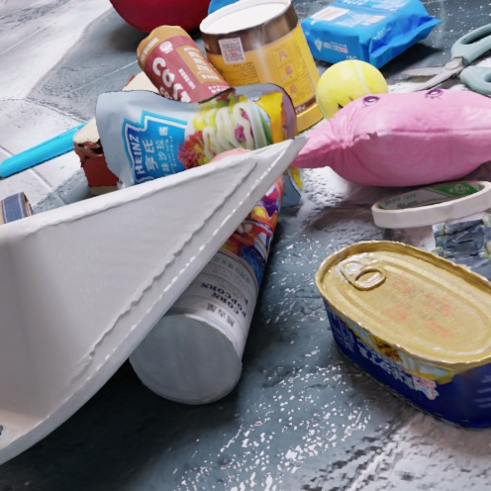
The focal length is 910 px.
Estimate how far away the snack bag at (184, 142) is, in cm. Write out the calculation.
Opposite edges: (98, 142), (295, 132)
Physical size across the line of sight ≈ 17.0 cm
Size in the image = √((295 − 98)² + (142 − 132)²) = 197 px
Depth = focal length × physical size ÷ size in the image = 910 × 17.0 ÷ 197 = 78.5 cm
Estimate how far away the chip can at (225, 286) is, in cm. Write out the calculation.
Opposite edges: (284, 186), (131, 367)
Physical size across the line of sight ≈ 16.8 cm
Size in the image = √((284 − 131)² + (367 − 186)²) = 237 px
Depth = focal length × physical size ÷ size in the image = 910 × 16.8 ÷ 237 = 64.5 cm
